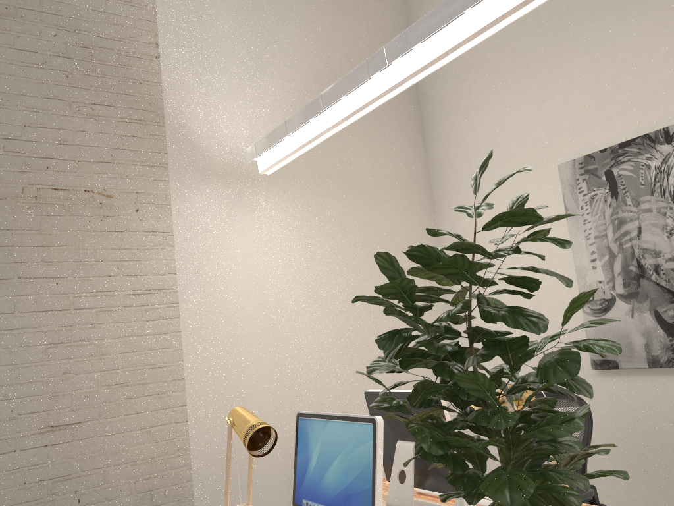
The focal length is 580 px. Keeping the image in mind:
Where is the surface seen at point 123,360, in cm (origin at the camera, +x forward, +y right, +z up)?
(289, -106, -48)

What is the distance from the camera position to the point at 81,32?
3.05m

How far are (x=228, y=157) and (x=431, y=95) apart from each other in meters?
1.72

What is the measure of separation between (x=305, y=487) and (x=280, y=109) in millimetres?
2425

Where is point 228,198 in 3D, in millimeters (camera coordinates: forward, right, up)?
(3364, -628, 365)

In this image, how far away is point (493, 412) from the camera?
1020 mm

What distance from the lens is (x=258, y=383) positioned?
327cm

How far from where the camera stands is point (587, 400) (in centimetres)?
332

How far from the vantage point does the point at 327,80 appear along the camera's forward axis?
12.9 feet

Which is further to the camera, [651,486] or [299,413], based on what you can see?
[651,486]

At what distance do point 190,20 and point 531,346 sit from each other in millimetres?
3045

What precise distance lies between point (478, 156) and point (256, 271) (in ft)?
5.63

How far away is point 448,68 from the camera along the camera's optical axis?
4160mm

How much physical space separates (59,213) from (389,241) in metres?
2.07

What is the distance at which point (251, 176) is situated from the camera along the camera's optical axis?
11.4 feet

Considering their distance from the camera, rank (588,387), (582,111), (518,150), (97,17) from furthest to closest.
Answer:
(518,150) > (582,111) > (97,17) > (588,387)

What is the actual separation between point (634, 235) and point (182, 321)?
2.41m

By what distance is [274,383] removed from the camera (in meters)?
3.33

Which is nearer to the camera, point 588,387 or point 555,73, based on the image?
point 588,387

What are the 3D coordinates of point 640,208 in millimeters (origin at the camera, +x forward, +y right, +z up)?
(3010, 1566, 276)

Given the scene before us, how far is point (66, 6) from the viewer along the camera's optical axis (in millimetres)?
3029

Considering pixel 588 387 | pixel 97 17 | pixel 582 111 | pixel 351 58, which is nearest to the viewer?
pixel 588 387

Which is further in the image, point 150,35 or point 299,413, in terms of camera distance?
point 150,35
